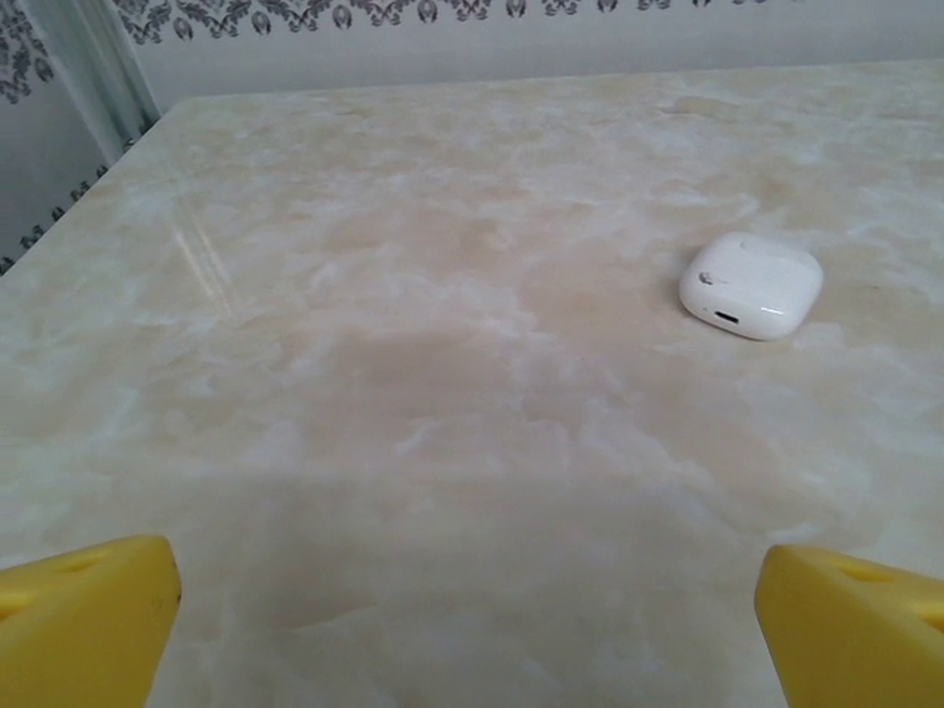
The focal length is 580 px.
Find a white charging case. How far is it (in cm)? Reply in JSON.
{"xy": [752, 286], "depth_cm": 20.9}
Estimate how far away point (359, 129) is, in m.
0.372
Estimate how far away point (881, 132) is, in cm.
31.1
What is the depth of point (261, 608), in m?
0.164
